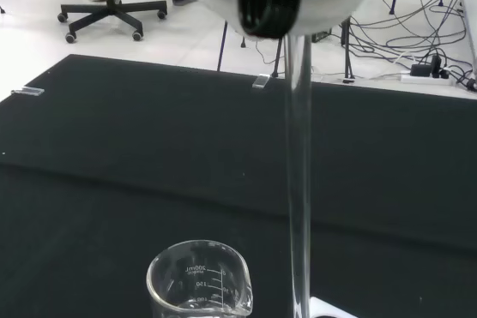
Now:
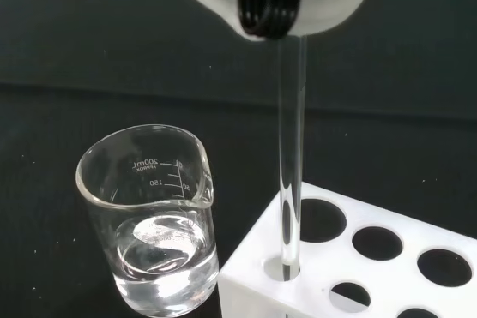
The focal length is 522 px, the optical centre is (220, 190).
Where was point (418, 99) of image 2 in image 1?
[419, 222]
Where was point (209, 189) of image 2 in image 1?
[249, 298]
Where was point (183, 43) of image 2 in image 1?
[221, 150]
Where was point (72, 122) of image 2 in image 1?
[124, 213]
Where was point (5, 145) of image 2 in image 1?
[68, 229]
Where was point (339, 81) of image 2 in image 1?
[353, 198]
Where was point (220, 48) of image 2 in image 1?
[253, 158]
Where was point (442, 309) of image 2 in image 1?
out of view
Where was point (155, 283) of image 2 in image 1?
out of view
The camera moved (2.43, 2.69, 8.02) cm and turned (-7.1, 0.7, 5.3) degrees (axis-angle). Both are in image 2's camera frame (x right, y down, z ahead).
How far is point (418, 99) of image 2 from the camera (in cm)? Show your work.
Same point in image 1: (419, 222)
Lens distortion: small
Corrected for the turn = (419, 222) rotated by (7.1, -0.7, -5.3) degrees = (411, 139)
Parallax in y = 139 - 99 = 40 px
Pixels from centre = 139 - 190 = -51 px
Depth = (focal length * move down - pixels from centre * move ahead) / parallax = (522 * 2.69 - (-51) * 8.02) / 40 = (1404.18 - (-409.02)) / 40 = 1813.2 / 40 = 45.3 cm
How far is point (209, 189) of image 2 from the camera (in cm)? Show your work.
Same point in image 1: (249, 298)
Lens distortion: small
Corrected for the turn = (249, 298) rotated by (7.1, -0.7, -5.3) degrees = (249, 229)
Parallax in x = 249 - 209 = 40 px
Pixels from centre = 249 - 220 = 29 px
Depth = (focal length * move right - pixels from centre * move ahead) / parallax = (522 * 2.43 - 29 * 8.02) / 40 = (1268.46 - 232.58) / 40 = 1035.88 / 40 = 25.9 cm
